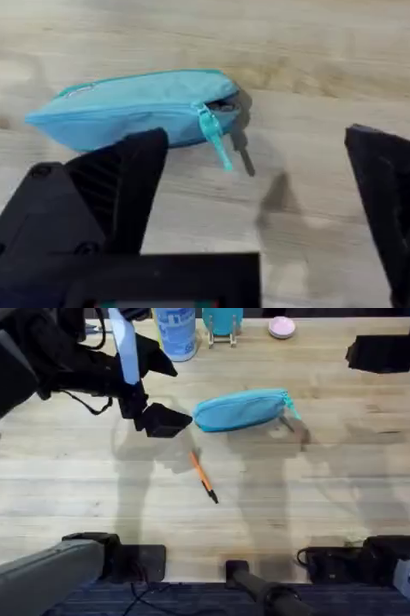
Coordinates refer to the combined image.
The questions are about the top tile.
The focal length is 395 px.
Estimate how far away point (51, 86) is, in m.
0.52
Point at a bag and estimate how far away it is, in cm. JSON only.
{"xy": [136, 110], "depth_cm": 38.9}
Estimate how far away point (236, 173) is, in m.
0.45
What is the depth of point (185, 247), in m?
0.43
